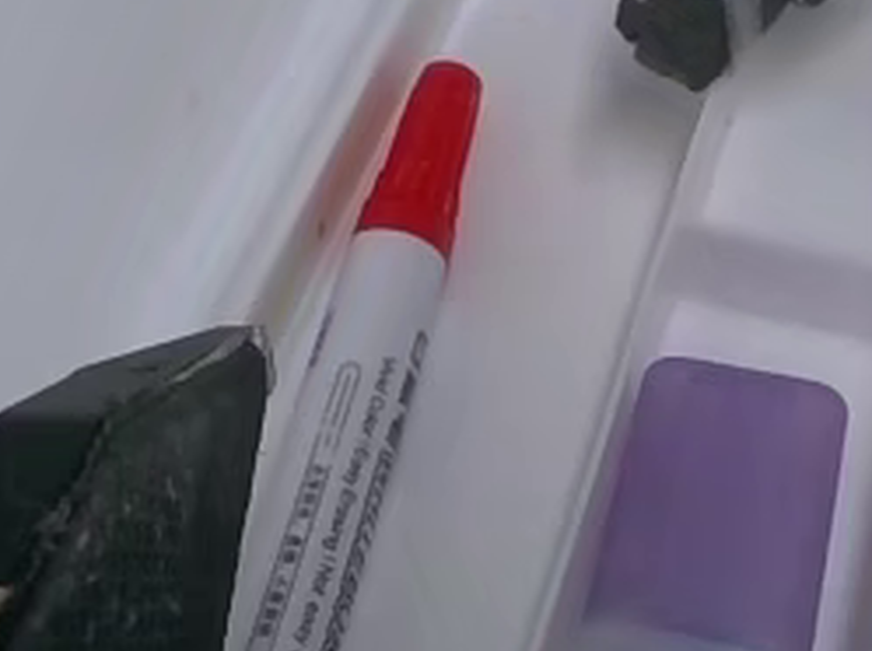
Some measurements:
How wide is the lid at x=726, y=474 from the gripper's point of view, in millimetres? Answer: Around 26 millimetres
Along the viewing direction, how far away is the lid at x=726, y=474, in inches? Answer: Around 6.4 inches
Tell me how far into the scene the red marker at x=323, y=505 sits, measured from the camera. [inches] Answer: Around 6.6 inches
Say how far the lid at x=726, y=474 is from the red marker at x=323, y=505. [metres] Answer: Around 0.049 metres
